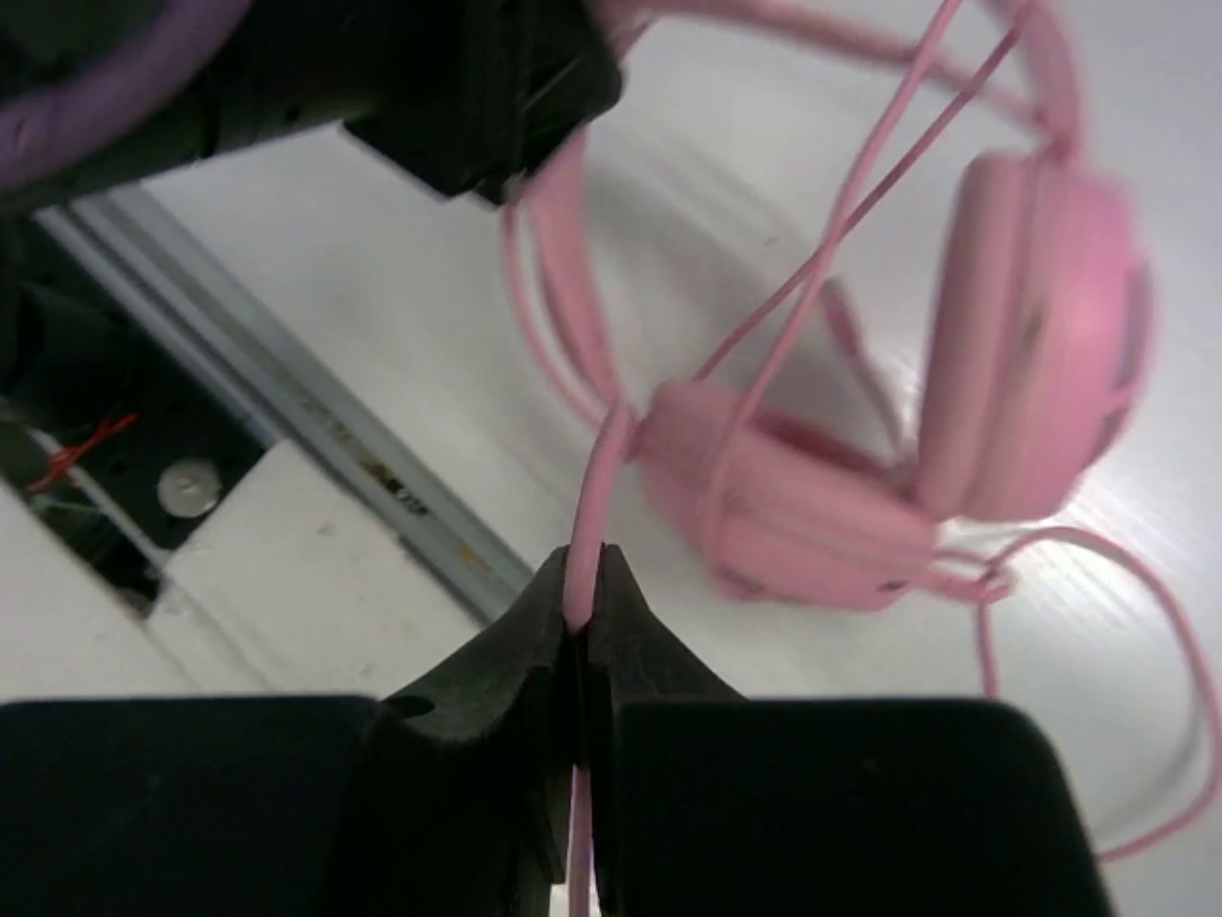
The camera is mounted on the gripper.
Query: If you cut out the headphones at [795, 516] and the ear cup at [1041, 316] and pasted them in a row reversing their left-to-right order, which would be leftmost, the headphones or the ear cup?
Result: The ear cup.
Query: If a gradient fades the image to black at its bottom edge, which of the headphones or the ear cup would be dimmed more?
Result: The headphones.
Query: Swinging the camera left or right: which one points it more away from the headphones?
Result: Left.
Query: Should the camera swing right or left to carry the ear cup away from the centre of the view?
Result: Left.
Query: If the robot must leave behind whichever item appears nearer the top of the photo, which of the headphones or the ear cup does it take?
Result: The headphones.
